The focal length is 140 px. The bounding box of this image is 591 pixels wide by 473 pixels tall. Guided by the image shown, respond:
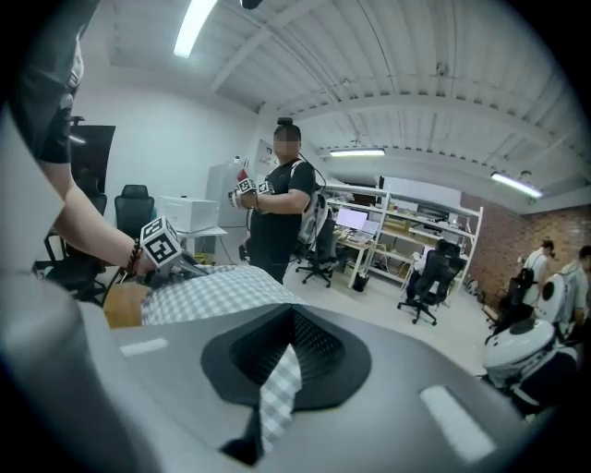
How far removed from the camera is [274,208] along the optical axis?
78.9 centimetres

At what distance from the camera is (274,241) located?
36.68 inches

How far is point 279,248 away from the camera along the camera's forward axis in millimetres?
949
